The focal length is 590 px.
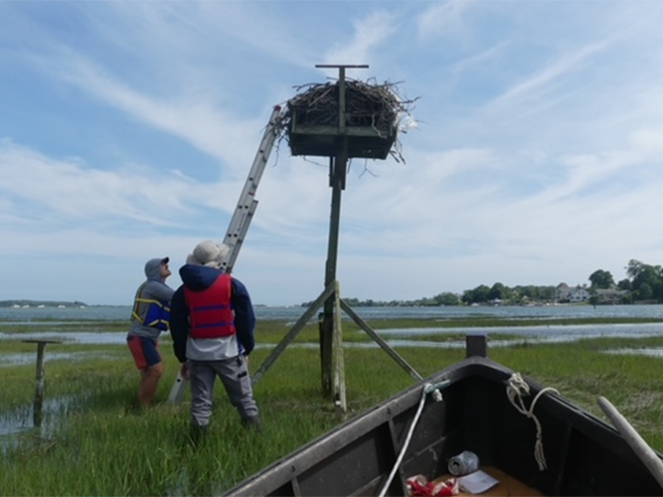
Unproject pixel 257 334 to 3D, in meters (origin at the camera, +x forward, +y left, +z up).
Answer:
(27.15, 3.39, -3.95)

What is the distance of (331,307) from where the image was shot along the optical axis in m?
8.00

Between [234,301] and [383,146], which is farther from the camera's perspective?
[383,146]

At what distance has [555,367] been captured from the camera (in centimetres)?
1262

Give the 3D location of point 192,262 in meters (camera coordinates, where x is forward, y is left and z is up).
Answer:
(5.51, 1.30, -0.13)

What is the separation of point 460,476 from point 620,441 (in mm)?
1157

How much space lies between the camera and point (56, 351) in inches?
772

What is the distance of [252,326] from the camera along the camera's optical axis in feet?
17.9

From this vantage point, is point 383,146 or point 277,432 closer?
point 277,432

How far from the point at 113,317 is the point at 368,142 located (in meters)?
68.9

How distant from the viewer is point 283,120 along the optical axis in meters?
7.99

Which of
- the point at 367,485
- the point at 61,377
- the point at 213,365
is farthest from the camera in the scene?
the point at 61,377

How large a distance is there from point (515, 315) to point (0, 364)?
5206 cm

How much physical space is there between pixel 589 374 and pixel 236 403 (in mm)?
8207

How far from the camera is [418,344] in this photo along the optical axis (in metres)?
21.3

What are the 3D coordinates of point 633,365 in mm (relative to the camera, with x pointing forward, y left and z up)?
(12658, -6429, -2484)

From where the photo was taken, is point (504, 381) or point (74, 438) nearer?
point (504, 381)

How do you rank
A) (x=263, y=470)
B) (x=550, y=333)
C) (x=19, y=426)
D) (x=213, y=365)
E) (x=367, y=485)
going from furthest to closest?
(x=550, y=333)
(x=19, y=426)
(x=213, y=365)
(x=367, y=485)
(x=263, y=470)

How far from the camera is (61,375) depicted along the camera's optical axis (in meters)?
12.1

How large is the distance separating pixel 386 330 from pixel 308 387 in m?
23.8

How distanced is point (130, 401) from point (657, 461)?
7166mm

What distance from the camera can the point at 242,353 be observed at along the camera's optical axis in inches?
218

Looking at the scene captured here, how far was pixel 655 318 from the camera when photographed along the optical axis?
4408 centimetres
